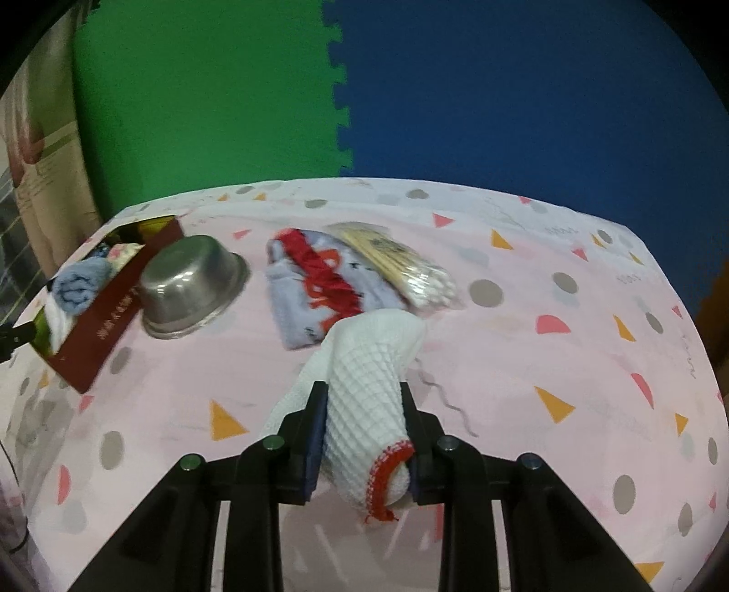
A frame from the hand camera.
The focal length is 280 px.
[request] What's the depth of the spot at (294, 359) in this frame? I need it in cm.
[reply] approximately 18.8 centimetres
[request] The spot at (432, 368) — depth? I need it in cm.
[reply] approximately 17.9 centimetres
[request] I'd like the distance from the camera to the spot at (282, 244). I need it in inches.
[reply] approximately 8.9 inches
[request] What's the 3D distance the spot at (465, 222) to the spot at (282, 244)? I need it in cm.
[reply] approximately 21.3 centimetres
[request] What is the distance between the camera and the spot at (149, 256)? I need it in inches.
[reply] approximately 9.5 inches
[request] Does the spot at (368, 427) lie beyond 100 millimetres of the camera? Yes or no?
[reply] no
